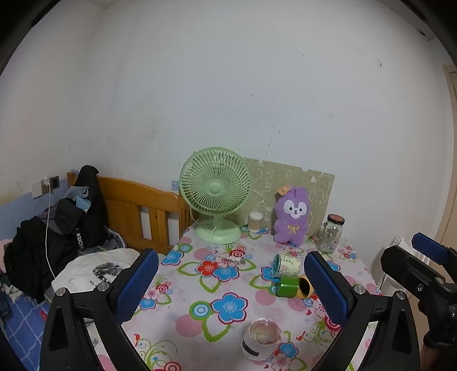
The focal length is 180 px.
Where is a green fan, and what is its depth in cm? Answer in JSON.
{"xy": [214, 179], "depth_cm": 49.1}
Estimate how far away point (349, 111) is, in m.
0.539
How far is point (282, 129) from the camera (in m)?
0.617
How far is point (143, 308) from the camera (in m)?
0.300
